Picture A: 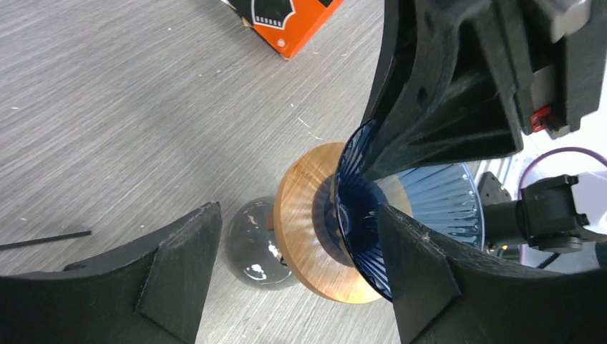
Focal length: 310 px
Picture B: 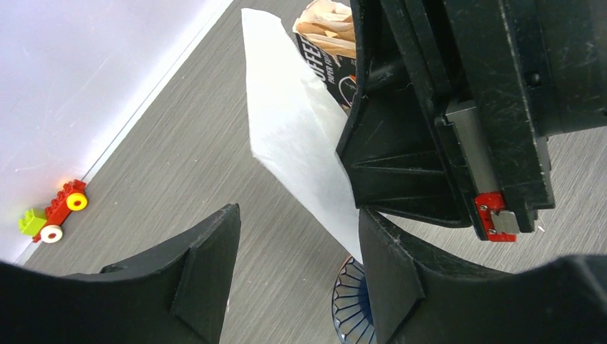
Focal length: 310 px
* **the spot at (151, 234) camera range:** 48.5cm
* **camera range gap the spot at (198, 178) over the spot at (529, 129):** 42.0cm
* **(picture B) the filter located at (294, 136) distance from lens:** 14.9cm
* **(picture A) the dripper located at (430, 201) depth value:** 17.7cm
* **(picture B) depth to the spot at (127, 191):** 51.3cm
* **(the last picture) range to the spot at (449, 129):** 8.8cm
